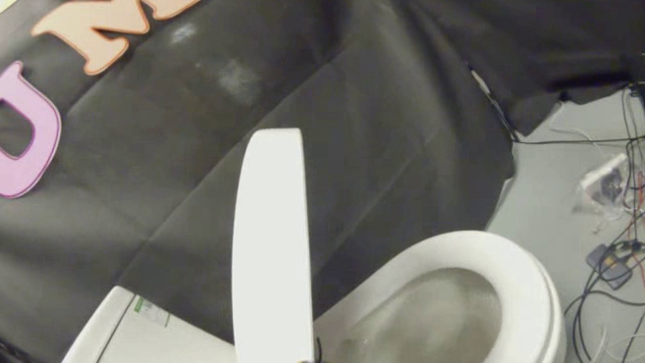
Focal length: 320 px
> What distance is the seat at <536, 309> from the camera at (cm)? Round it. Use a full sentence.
In camera coordinates, the seat at <536, 309> has a depth of 22 cm.
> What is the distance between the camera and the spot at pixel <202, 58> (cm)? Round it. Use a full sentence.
From the lens, the spot at pixel <202, 58> is about 65 cm away.
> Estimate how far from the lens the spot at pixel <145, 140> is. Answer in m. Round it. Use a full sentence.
In camera coordinates, the spot at pixel <145, 140> has a depth of 0.60 m.
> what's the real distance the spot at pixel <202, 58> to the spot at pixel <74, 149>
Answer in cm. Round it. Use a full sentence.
The vector from the spot at pixel <202, 58> to the spot at pixel <74, 149> has a length of 36 cm.
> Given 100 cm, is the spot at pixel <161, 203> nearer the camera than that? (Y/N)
Y
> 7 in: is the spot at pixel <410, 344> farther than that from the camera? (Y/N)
Y
